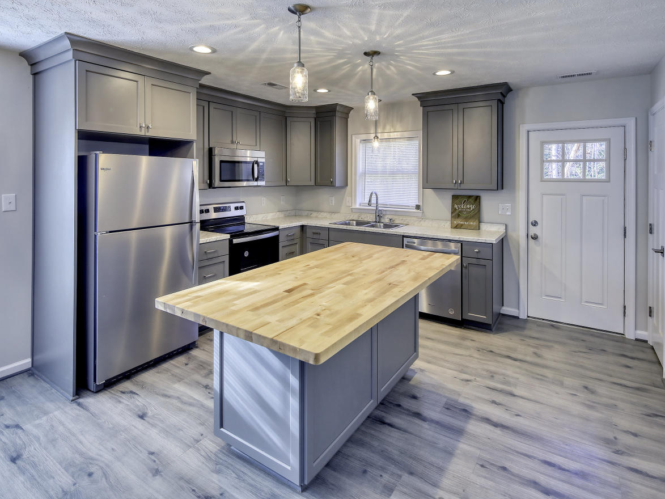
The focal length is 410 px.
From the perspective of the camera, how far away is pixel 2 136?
9.05 feet

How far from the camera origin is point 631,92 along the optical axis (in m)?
3.52

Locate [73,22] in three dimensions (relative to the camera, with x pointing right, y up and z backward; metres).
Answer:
(-1.46, 1.28, -2.31)

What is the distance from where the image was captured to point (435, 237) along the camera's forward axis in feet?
13.0

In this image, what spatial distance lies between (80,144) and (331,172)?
2.70 m

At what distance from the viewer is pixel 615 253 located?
3686mm

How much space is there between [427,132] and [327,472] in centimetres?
337

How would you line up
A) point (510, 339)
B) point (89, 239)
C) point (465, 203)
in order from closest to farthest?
1. point (89, 239)
2. point (510, 339)
3. point (465, 203)

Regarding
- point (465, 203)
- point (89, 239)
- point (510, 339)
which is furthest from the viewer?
point (465, 203)

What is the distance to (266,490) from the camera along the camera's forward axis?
6.26ft

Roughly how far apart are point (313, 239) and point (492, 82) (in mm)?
2443

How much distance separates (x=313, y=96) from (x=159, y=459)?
362 cm

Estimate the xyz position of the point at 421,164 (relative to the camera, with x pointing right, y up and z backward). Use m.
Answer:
(1.02, 0.97, -4.67)

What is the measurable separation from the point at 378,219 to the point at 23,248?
135 inches

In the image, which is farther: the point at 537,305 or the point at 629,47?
the point at 537,305

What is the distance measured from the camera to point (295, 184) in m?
5.10

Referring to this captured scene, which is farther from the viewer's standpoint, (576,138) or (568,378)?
(576,138)

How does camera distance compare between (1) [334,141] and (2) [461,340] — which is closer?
(2) [461,340]

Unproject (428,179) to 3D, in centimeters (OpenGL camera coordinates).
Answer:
(102, 74, -434)

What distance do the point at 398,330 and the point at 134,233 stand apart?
1.94 meters

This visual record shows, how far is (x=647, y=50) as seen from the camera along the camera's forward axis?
112 inches

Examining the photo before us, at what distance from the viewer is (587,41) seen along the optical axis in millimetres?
2674

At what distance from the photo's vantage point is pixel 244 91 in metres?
4.13
